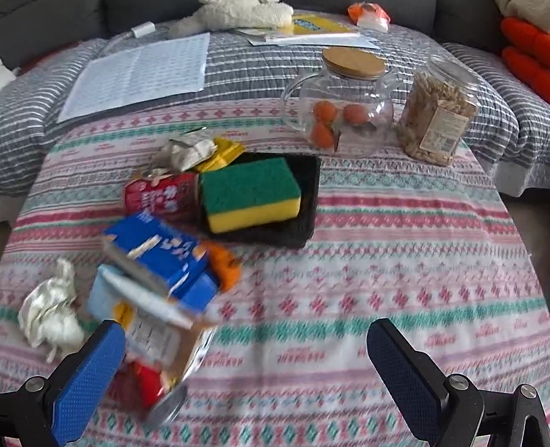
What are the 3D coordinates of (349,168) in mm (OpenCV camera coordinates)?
(99, -73, 373)

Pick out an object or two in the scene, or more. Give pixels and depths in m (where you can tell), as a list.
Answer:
- patterned tablecloth (387, 275): 0.279 m
- glass jar (340, 111)
- crushed red can (152, 388): 0.169 m
- dark blue carton (161, 257): 0.234 m
- black tray (307, 191)

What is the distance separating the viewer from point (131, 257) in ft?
0.736

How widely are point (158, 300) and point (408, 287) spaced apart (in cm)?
23.7

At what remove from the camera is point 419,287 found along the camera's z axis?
27.0 cm

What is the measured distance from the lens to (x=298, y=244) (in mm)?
276

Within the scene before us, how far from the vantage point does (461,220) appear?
1.071 feet

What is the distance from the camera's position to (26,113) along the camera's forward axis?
43.0 centimetres

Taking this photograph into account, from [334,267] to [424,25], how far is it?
0.989m

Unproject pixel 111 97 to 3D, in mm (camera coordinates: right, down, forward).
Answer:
(-284, -231, 425)

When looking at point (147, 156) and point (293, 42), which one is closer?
point (147, 156)

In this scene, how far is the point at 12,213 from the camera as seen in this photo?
592 mm

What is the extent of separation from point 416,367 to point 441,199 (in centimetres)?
33.6

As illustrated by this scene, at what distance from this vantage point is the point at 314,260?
0.943 ft

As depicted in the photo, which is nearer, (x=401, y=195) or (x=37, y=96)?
(x=401, y=195)

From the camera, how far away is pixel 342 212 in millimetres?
326

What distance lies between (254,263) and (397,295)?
5.81 inches

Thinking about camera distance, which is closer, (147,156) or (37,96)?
(147,156)
